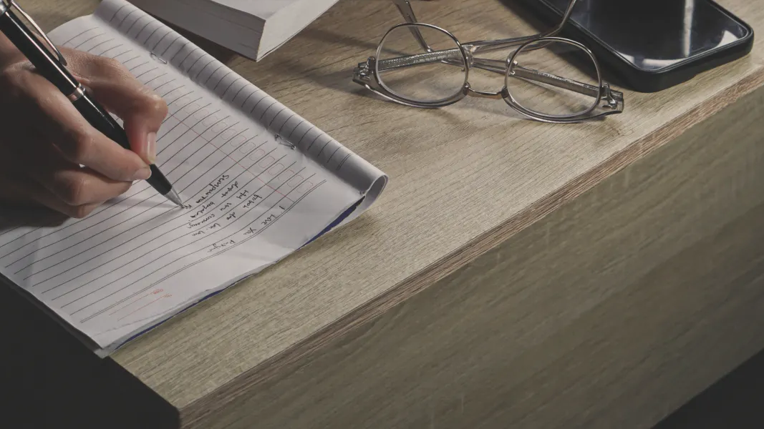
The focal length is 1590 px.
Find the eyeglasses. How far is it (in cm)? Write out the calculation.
Position in the image: (523, 71)
Opposite edges: (360, 63), (622, 94)
Size in the image = √((622 − 360)² + (94 − 63)²) = 264 px
True size ≈ 12.8 cm
Depth = focal length × true size / size in the image = 1590 × 12.8 / 264 = 77.1 cm
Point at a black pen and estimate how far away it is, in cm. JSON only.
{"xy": [63, 76], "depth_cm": 68.4}
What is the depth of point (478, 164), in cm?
72.1
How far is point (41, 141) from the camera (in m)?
0.688
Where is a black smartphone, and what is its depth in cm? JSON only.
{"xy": [615, 3], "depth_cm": 79.6}
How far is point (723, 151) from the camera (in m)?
0.863
